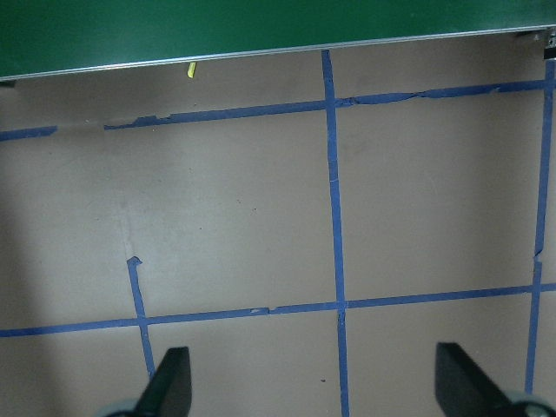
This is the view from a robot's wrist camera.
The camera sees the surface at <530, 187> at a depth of 46 cm.
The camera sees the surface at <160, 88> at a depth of 44 cm.
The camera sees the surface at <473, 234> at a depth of 48 cm.
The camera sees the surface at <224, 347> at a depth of 51 cm.
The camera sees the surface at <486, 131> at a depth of 45 cm.
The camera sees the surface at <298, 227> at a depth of 47 cm.
